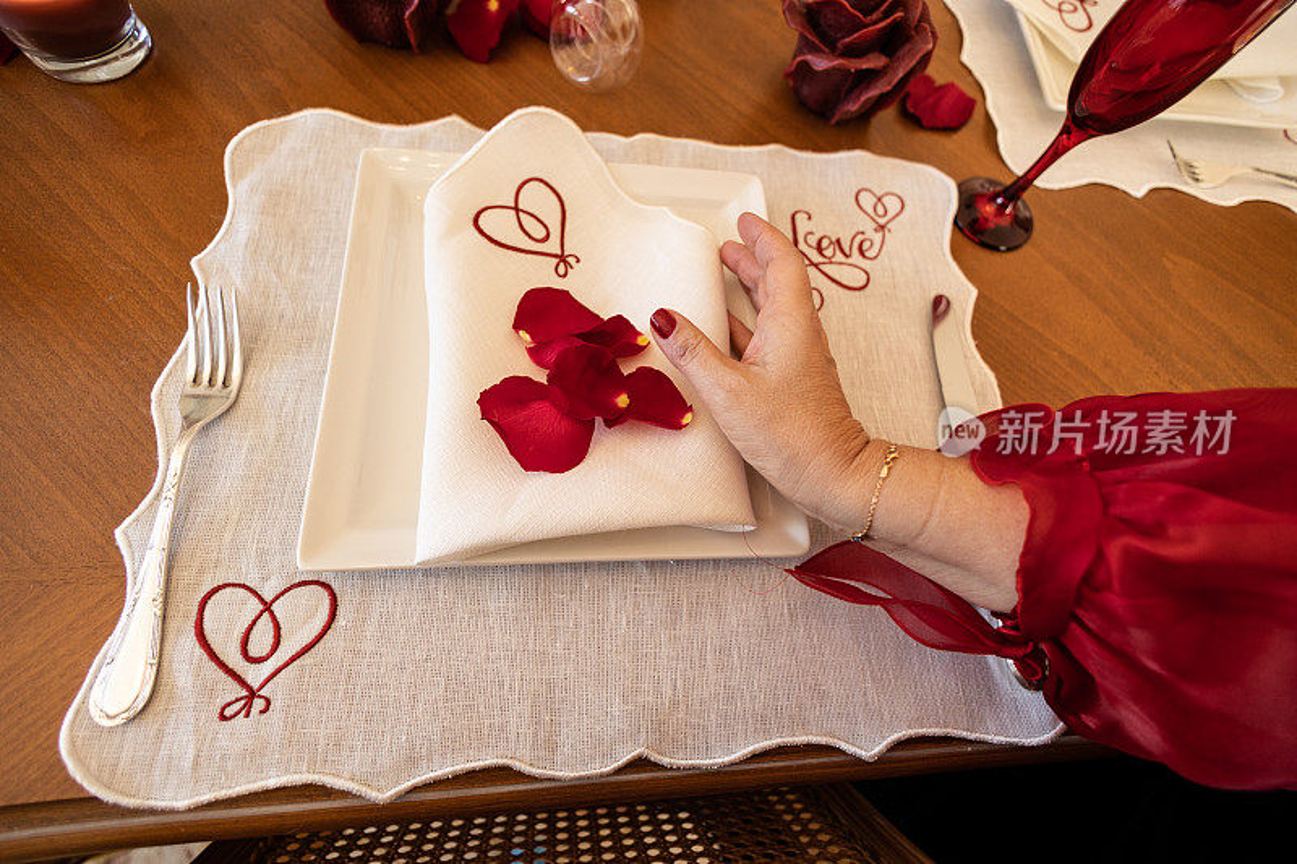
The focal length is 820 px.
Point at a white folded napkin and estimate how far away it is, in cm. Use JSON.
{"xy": [490, 349], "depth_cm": 39.3}
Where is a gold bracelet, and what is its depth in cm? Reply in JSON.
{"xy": [877, 491], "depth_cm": 37.3}
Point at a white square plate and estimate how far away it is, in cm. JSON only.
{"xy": [399, 383], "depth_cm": 41.3}
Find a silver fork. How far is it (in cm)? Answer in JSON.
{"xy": [151, 577], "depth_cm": 36.6}
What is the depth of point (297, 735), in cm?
35.4
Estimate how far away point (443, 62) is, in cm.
55.7
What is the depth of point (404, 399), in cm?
40.9
